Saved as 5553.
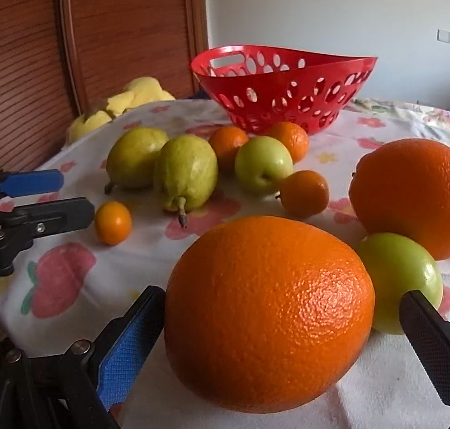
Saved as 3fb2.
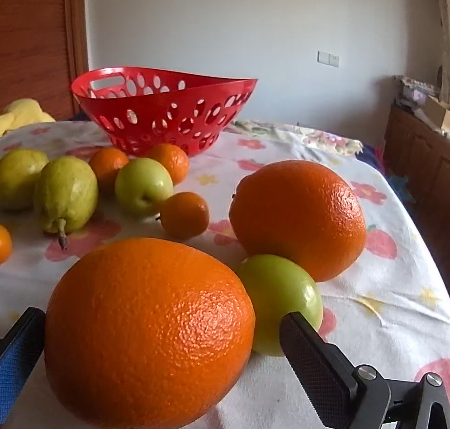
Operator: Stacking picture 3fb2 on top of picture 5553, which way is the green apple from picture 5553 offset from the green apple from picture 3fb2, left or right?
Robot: right
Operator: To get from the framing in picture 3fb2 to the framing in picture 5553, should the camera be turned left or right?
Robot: left
